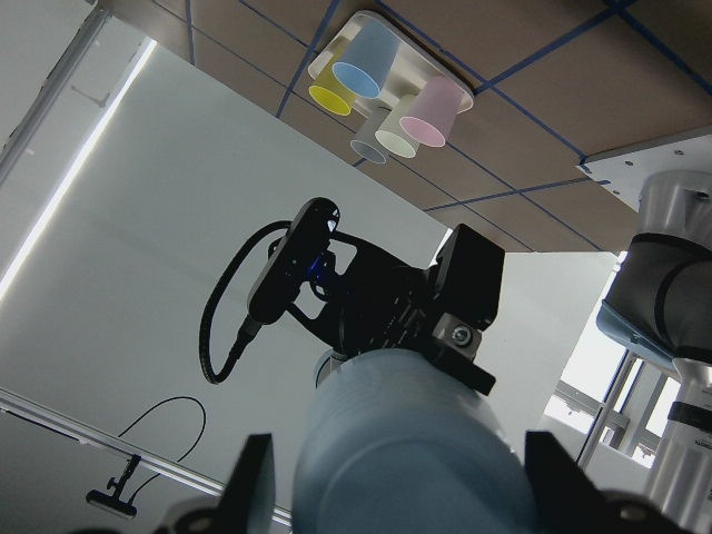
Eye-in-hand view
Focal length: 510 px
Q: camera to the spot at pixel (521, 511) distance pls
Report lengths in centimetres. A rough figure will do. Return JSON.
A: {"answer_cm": 12}
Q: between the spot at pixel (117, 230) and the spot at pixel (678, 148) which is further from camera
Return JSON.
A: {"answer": "spot at pixel (117, 230)"}
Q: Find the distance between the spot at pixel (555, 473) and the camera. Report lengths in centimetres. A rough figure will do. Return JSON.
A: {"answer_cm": 12}
